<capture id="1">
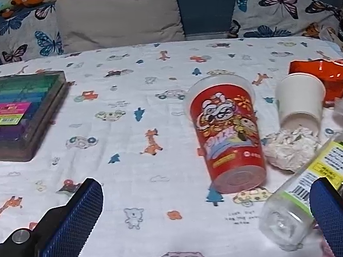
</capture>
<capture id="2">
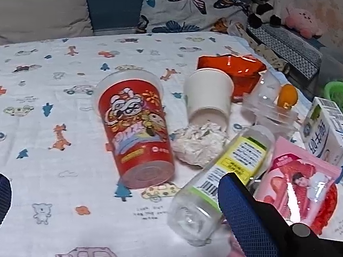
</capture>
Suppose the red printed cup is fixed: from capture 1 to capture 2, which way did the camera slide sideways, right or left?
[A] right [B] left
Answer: [A]
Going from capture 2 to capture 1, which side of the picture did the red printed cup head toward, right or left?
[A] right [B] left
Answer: [A]
